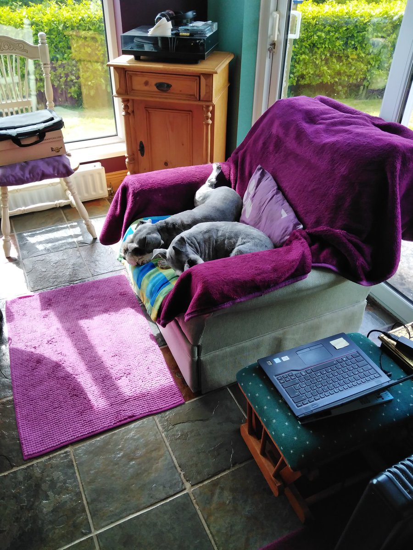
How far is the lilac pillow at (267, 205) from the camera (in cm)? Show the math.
Endpoints: (254, 171), (302, 228)
True span ~ 31.3 cm
Span in the image = sqrt((302 - 254)**2 + (228 - 171)**2) = 75 px
Focal length ~ 430 px
Depth = focal length * true span / span in the image = 430 * 31.3 / 75 = 179.5 cm
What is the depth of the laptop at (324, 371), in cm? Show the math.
Endpoints: (258, 361), (390, 381)
True span ~ 39.2 cm
Span in the image = sqrt((390 - 258)**2 + (381 - 361)**2) = 134 px
Depth = focal length * true span / span in the image = 430 * 39.2 / 134 = 125.8 cm
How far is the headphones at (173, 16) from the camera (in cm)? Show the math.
Endpoints: (155, 17), (195, 17)
True span ~ 22.8 cm
Span in the image = 195 - 155 = 40 px
Depth = focal length * true span / span in the image = 430 * 22.8 / 40 = 245.1 cm
